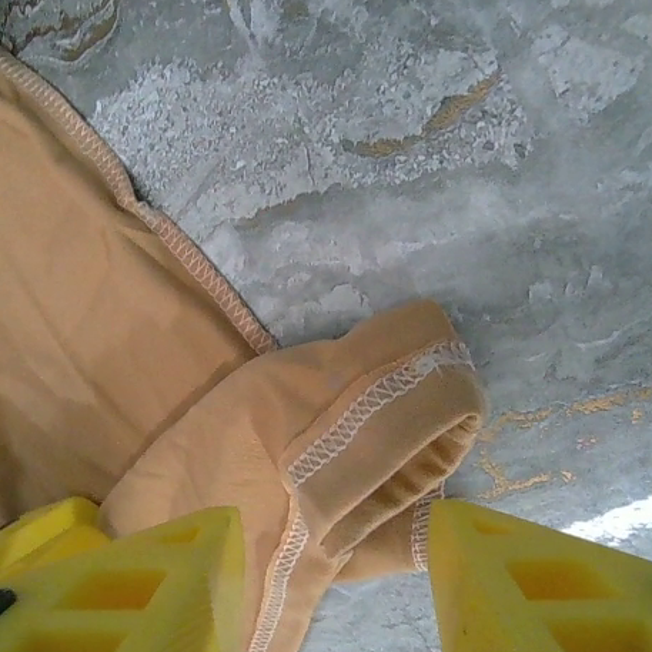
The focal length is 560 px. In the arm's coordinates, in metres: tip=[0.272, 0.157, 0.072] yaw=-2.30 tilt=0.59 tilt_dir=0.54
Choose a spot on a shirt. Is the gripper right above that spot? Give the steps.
Shirt: at (371, 434)
Spot straight below the gripper: (407, 457)
Offset right in the image ≈ -0.009 m
Offset up in the image ≈ 0.003 m
Image right, in the arm's axes = (cos(yaw), sin(yaw)) = (cos(-2.30), sin(-2.30)) = (-0.666, -0.746)
Image up, in the arm's axes = (-sin(yaw), cos(yaw)) = (0.746, -0.666)
Move = offset right × image right + offset up × image up = -0.009 × (-0.666, -0.746) + 0.003 × (0.746, -0.666) = (0.008, 0.005) m
Target = tip + move = (0.272, 0.157) + (0.008, 0.005) = (0.280, 0.162) m
Distance to move = √(0.008² + 0.005²) = 0.009 m
Lined up (within 0.02 m)? 0.009 < 0.02, so yes
